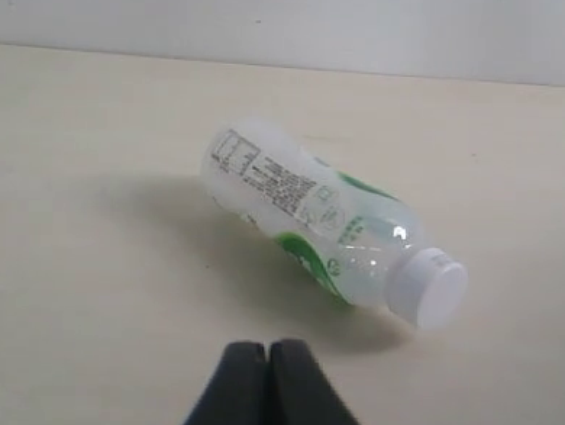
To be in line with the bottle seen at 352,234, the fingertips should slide 0.05m to the right.
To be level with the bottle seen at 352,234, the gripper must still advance 0.23m.
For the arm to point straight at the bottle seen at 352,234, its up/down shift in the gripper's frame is 0.07m down.
